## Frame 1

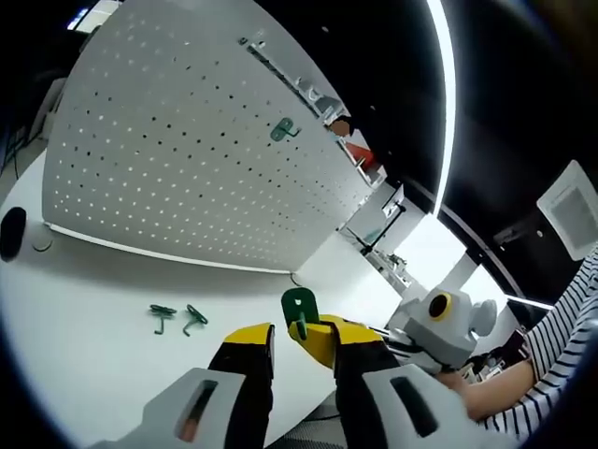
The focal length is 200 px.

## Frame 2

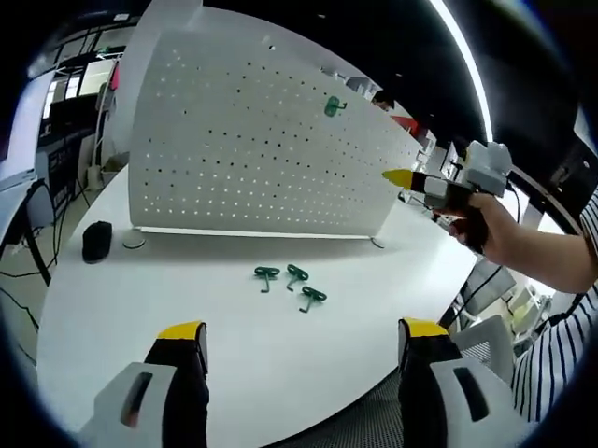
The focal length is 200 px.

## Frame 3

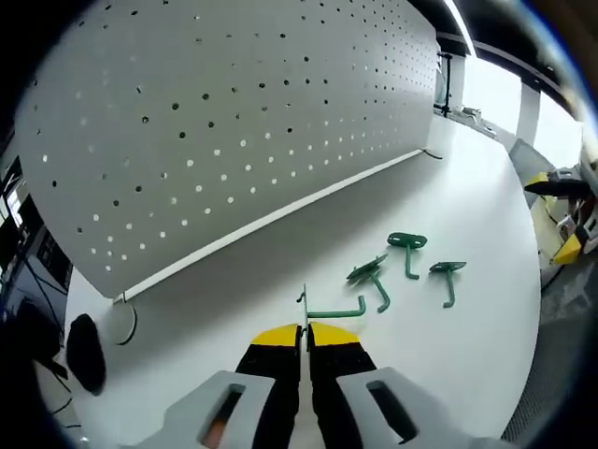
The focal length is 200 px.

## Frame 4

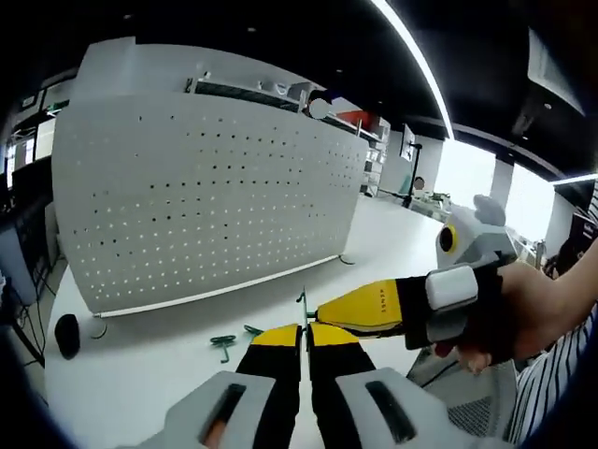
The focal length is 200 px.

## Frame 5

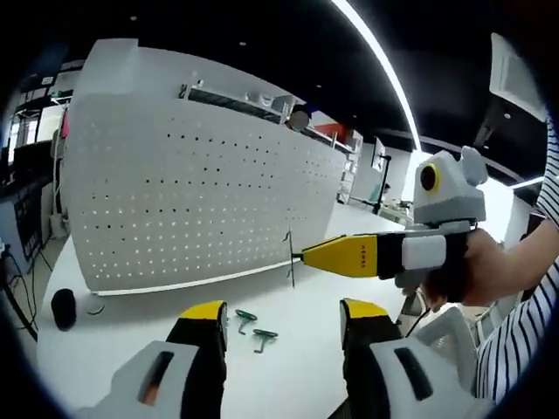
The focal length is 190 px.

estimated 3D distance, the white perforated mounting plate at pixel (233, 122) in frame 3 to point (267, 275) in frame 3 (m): 0.143
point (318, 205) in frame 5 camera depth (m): 0.559
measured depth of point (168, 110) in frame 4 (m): 0.195
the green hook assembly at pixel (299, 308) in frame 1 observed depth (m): 0.130
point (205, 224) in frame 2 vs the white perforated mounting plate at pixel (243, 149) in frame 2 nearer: white perforated mounting plate at pixel (243, 149) in frame 2
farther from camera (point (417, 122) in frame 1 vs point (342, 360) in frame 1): point (417, 122) in frame 1
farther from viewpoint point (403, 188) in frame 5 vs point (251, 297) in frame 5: point (403, 188) in frame 5
